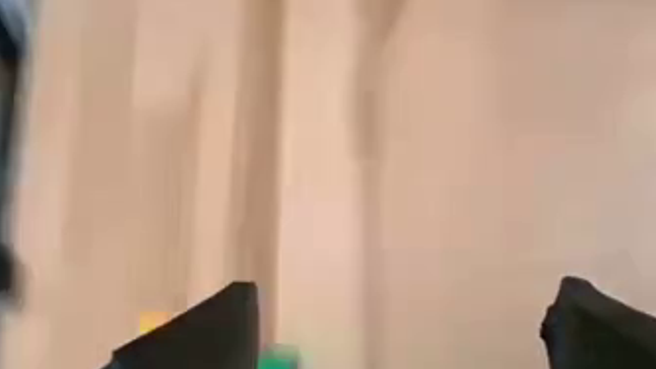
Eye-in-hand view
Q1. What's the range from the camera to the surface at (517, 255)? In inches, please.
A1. 9.0 inches

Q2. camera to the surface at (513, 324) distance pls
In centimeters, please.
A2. 22.4 centimeters

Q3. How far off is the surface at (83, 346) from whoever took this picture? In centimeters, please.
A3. 33.2 centimeters

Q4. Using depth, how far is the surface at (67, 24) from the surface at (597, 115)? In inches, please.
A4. 13.0 inches

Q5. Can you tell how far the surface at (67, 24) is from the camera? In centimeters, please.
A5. 41.1 centimeters

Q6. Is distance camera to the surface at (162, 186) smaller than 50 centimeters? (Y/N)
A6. Y

